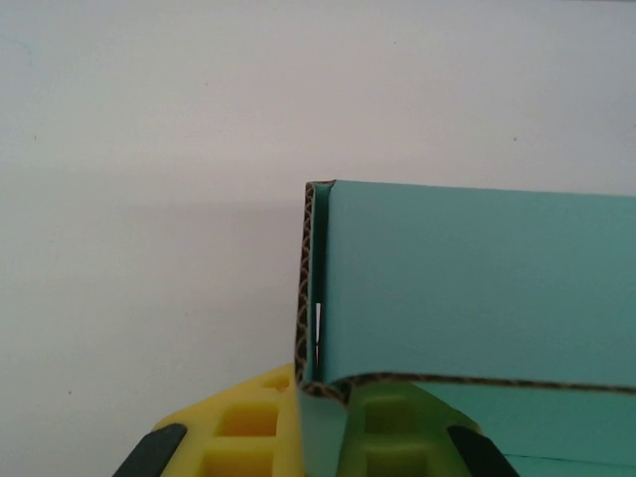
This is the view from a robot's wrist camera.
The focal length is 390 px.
<question>Need the closer of the surface at (287, 132) and the surface at (92, 372) to the camera.</question>
<answer>The surface at (92, 372)</answer>
<question>the surface at (192, 265) vs the surface at (168, 379), which is further away</question>
<answer>The surface at (192, 265)</answer>
<question>What's the camera depth reading for the surface at (378, 113)?</question>
<answer>32.9 centimeters</answer>
<question>Based on this photo, what's the distance between the surface at (287, 132) and the surface at (346, 144)?</question>
<answer>4.7 centimeters</answer>
<question>I want to know how far the surface at (258, 317) is from the camera.</question>
<answer>22.2 centimeters</answer>
<question>Camera-to-surface at (346, 144) range?</question>
<answer>30.6 centimeters</answer>
<question>Between the surface at (258, 317) and the surface at (378, 113), how far is it?</question>
<answer>20.4 centimeters</answer>
